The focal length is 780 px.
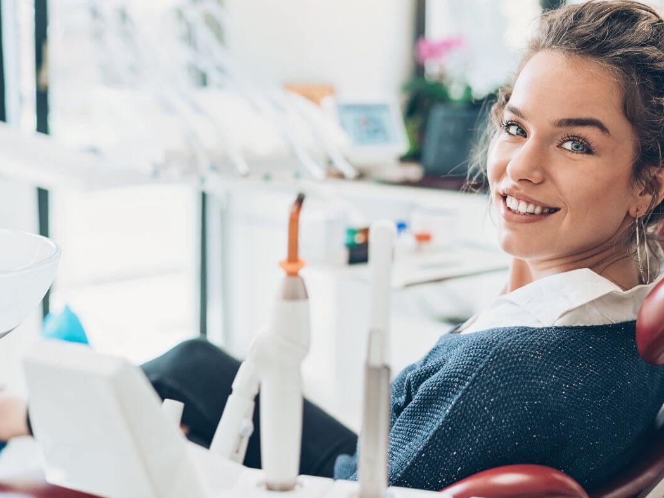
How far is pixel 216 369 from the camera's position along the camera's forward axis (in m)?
1.32

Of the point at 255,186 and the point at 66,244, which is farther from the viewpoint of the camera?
the point at 66,244

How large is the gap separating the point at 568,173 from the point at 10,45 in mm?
2002

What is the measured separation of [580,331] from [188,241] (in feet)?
7.90

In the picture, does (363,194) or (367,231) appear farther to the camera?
(363,194)

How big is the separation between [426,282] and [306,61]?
1.50 metres

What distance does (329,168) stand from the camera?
2.81m

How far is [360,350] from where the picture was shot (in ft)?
8.93

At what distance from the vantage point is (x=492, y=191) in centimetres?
108

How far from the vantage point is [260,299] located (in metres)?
3.05

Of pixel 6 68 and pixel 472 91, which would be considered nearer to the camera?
pixel 6 68

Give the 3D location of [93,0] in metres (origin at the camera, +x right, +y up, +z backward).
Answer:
(-0.65, 0.68, -2.16)

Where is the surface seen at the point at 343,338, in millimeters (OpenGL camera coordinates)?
(39, -308, -2676)

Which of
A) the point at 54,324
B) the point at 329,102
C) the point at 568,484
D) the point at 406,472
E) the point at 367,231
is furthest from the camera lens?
the point at 329,102

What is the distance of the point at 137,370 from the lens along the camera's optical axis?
2.21 ft

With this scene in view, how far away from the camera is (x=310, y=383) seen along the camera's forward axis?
282 cm

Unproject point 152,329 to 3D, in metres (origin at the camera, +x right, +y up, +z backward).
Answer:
(-0.73, -0.33, -3.23)

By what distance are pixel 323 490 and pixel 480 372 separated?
222 millimetres

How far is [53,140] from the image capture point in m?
1.43

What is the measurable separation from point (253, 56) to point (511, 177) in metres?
2.06

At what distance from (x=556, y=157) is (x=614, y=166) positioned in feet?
0.24

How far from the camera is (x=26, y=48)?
244cm

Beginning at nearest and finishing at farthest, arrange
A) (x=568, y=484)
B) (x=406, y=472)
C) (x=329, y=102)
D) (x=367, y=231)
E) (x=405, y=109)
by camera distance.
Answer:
1. (x=568, y=484)
2. (x=406, y=472)
3. (x=367, y=231)
4. (x=329, y=102)
5. (x=405, y=109)
